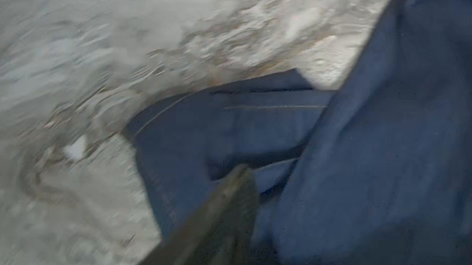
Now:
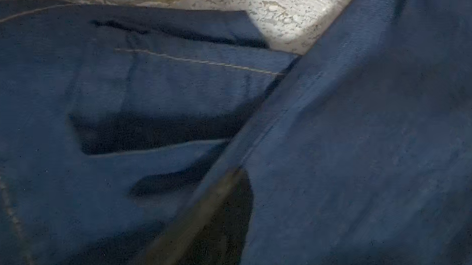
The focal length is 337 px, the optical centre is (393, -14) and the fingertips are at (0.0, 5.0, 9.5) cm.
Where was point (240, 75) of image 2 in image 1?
[299, 112]
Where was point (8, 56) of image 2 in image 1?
[171, 130]
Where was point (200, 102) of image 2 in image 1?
[279, 137]
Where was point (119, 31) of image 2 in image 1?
[224, 95]
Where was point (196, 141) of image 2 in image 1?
[276, 163]
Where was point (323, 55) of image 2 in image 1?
[351, 87]
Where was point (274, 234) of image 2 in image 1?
[333, 222]
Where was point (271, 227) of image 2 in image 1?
[331, 217]
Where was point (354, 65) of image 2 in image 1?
[372, 90]
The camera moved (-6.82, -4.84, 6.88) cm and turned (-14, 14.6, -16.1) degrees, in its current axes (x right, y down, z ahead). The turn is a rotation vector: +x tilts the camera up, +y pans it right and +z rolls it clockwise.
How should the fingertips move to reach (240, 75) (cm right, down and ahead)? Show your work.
Match in image 1: (299, 112)
Lens distortion: small
Without the rotation = (299, 112) rotated by (14, -14.6, 16.1) degrees = (182, -10)
Disparity in y = -10 - 75 = -85 px
Pixels from centre = -10 - (-14) = 4 px
Depth = (focal length × move down - pixels from centre × move ahead) / disparity = (337 × (-4.84) - 4 × 6.88) / (-85) = (-1631.08 - 27.52) / (-85) = -1658.6 / (-85) = 19.5 cm
Right of the camera ≈ -8.8 cm
Down from the camera ≈ 4.8 cm
From the fingertips = (right, down, depth) - fingertips = (-8.8, 4.8, 19.5) - (0.0, 5.0, 9.5) = (-8.8, -0.2, 10.0) cm
Would the fingertips close on that exact spot? no
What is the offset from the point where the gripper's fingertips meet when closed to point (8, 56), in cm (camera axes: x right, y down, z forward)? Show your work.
Match in image 1: (171, 130)
Lens distortion: small, but non-square pixels can throw off triangulation
Estimated depth ≈ 16.5 cm
Right of the camera ≈ -18.9 cm
Down from the camera ≈ 3.2 cm
From the fingertips = (right, down, depth) - fingertips = (-18.9, 3.2, 16.5) - (0.0, 5.0, 9.5) = (-18.9, -1.8, 7.0) cm
Would the fingertips close on that exact spot? no
